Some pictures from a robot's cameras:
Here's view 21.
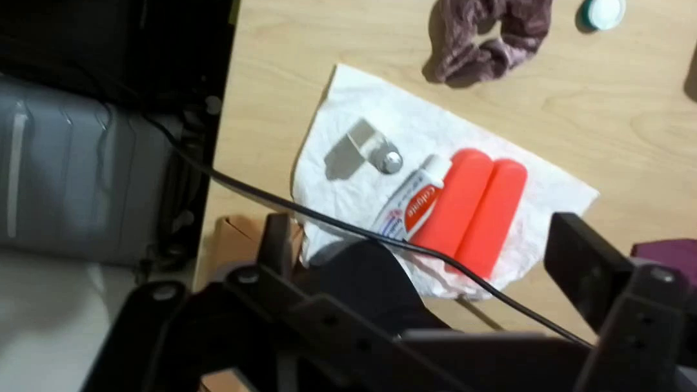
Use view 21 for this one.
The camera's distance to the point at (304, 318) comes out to 9.3 cm.
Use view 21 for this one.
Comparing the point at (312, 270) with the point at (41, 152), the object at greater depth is the point at (41, 152).
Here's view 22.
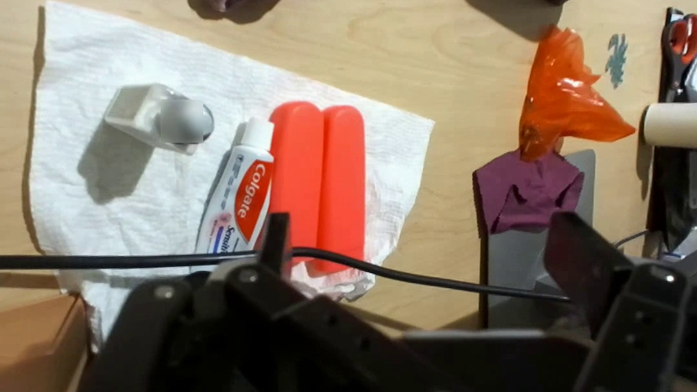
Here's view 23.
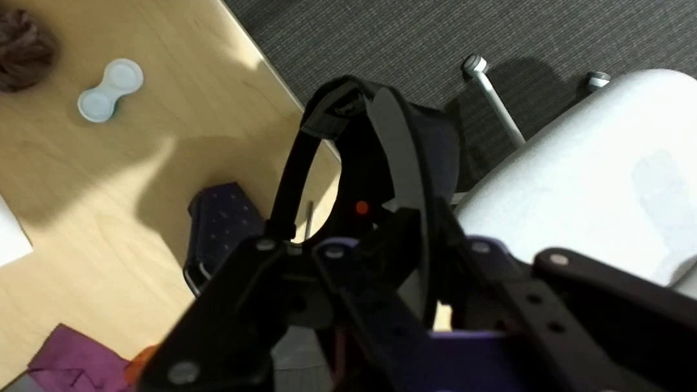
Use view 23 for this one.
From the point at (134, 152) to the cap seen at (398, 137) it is 34.8 cm.
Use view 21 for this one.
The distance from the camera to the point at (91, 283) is 98.6 cm.
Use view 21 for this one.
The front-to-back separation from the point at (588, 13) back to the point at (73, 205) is 52.8 cm.
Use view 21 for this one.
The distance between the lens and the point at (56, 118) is 85.5 cm.
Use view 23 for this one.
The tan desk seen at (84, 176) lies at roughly 45.0 cm from the camera.
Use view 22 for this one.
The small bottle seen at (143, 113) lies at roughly 20.4 cm from the camera.
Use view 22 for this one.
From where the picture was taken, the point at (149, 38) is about 24.7 cm away.
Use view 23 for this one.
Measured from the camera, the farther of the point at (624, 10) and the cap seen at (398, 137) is the point at (624, 10).
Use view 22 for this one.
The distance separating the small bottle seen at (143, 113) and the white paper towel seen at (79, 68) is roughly 5.5 cm.
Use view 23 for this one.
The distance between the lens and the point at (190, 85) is 43.0 cm.
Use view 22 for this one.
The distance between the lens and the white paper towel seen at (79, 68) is 22.7 cm.
